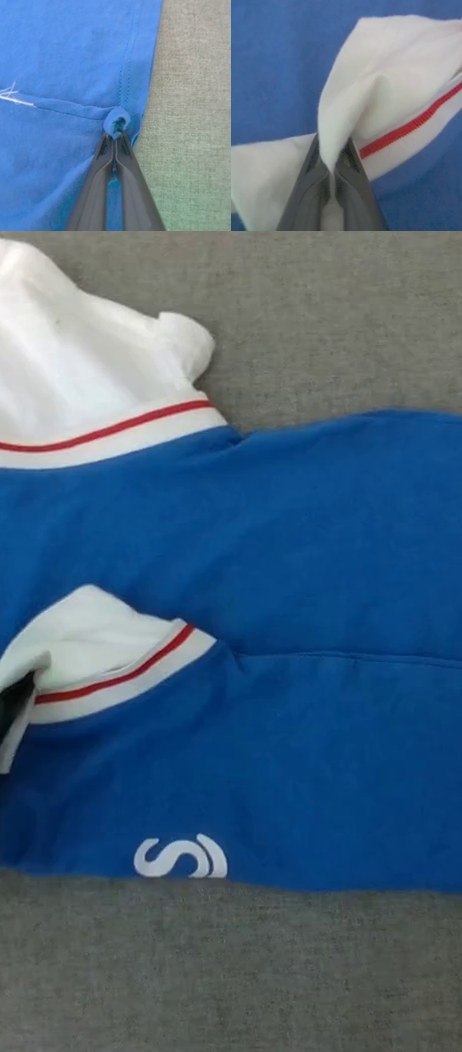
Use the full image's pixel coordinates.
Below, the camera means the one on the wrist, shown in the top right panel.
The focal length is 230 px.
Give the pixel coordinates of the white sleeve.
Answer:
(397, 77)

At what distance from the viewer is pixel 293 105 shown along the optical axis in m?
0.11

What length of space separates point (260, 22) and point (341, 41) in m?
0.05

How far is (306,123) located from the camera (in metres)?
0.11

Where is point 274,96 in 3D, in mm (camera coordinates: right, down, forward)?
(-35, -9, 110)

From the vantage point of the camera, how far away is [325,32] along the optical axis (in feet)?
0.42

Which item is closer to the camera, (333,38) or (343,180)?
(343,180)

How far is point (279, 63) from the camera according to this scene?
117 mm

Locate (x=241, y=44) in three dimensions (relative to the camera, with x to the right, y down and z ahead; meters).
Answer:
(-0.056, -0.038, 0.119)

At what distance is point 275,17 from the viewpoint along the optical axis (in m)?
0.13

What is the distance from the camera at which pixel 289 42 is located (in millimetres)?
122

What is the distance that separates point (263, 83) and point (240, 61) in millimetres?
18

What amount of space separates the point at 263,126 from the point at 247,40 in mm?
50

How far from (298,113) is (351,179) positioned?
0.05 meters

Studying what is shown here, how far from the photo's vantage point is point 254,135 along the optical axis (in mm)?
103

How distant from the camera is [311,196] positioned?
0.224ft
